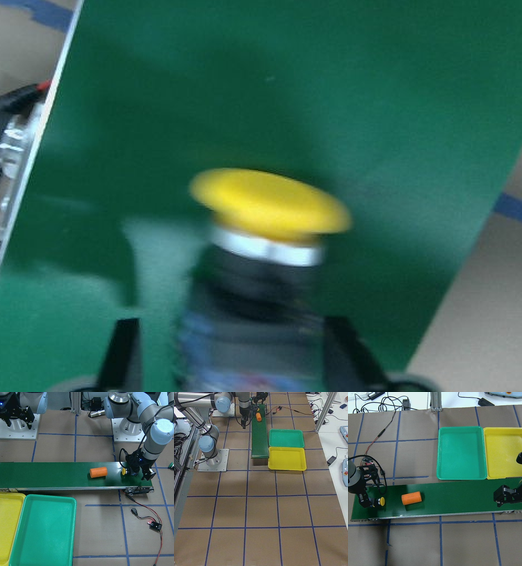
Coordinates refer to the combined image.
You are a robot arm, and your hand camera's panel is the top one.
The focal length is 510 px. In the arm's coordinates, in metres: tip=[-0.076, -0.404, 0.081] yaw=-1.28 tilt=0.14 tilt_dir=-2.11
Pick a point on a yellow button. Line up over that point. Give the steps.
Yellow button: pixel (267, 208)
Going straight down, the gripper lands at: (230, 345)
Error right in the picture ≈ 0.013 m
Error up in the picture ≈ 0.042 m
Picture right, in the arm's axes = (cos(yaw), sin(yaw)) = (cos(-1.28), sin(-1.28)) = (0.287, -0.958)
Picture up, in the arm's axes = (-sin(yaw), cos(yaw)) = (0.958, 0.287)
Move = error right × picture right + error up × picture up = 0.013 × (0.287, -0.958) + 0.042 × (0.958, 0.287) = (0.044, 0.000) m
Goal = tip + move = (-0.076, -0.404) + (0.044, 0.000) = (-0.032, -0.404) m
Length of the move = √(0.044² + 0.000²) = 0.044 m
Lined up already (within 0.02 m)? 0.044 ≥ 0.02, so no
